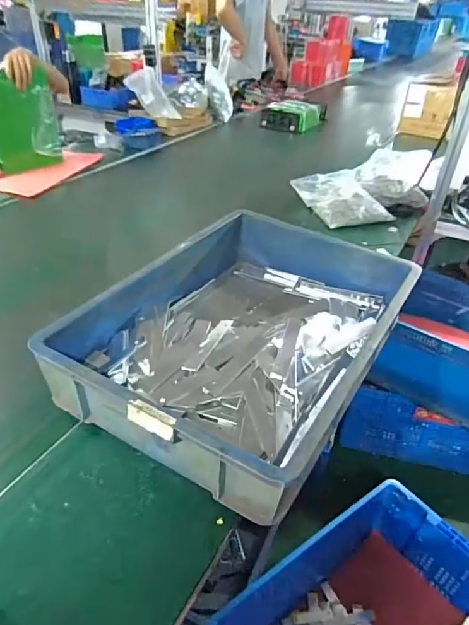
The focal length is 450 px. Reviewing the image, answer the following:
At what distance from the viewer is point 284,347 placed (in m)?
0.752

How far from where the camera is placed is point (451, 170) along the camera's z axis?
1.437 meters

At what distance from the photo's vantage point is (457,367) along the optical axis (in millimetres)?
1286

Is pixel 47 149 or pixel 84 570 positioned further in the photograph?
pixel 47 149

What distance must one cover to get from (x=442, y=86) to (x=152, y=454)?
2.407 metres

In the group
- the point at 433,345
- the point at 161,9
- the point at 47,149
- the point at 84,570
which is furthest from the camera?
the point at 161,9

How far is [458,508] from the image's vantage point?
1.491 metres

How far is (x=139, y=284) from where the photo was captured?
78.1 cm

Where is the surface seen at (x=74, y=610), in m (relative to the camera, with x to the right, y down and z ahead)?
(-0.177, 0.330, 0.463)

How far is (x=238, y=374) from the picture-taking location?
2.281 ft

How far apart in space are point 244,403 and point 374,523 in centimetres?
76.3

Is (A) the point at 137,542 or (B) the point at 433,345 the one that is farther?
(B) the point at 433,345

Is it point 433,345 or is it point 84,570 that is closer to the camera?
point 84,570

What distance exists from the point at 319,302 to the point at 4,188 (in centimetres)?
121.9

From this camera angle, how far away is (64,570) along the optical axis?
1.631ft

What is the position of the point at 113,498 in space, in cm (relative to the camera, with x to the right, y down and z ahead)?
(-15.9, 24.7, 56.6)

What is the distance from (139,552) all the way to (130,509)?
60 millimetres

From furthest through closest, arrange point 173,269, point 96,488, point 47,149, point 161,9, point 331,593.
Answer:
point 161,9
point 47,149
point 331,593
point 173,269
point 96,488

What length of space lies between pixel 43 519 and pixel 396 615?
1.014 m

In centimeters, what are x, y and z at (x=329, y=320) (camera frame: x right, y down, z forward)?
(18.4, 1.9, 87.1)

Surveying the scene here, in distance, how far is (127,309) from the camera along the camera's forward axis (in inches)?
30.59

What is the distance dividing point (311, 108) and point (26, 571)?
2.491 metres

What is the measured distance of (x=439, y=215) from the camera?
1.508m
